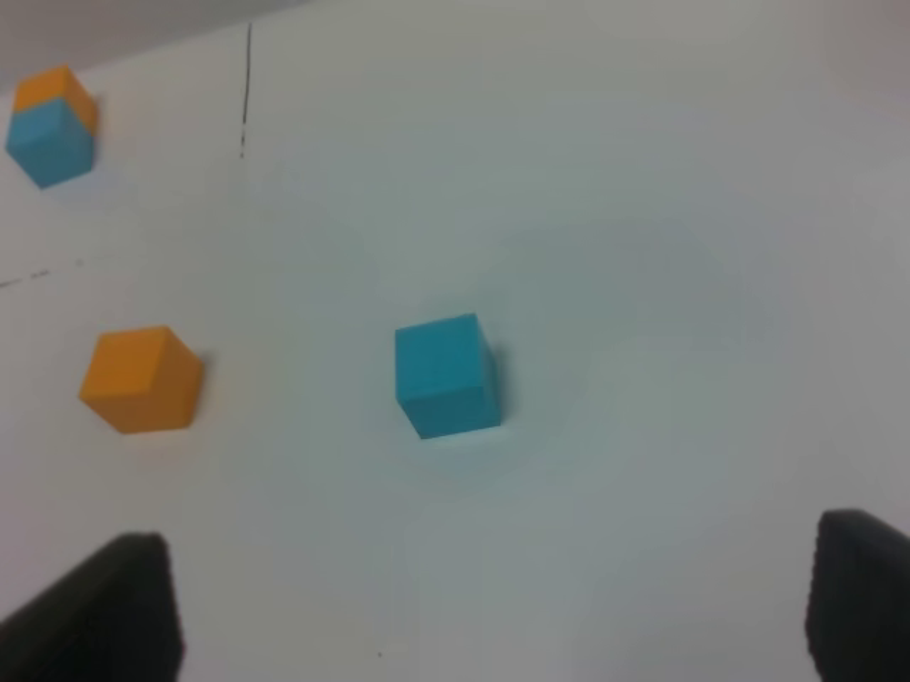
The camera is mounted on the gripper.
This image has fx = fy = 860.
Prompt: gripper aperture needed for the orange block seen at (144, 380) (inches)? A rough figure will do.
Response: 2in.

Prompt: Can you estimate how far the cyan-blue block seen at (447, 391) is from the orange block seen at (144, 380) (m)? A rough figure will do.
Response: 0.15m.

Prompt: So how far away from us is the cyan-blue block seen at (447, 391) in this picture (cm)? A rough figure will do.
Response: 36cm.

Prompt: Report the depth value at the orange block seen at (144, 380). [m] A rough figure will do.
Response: 0.42m.

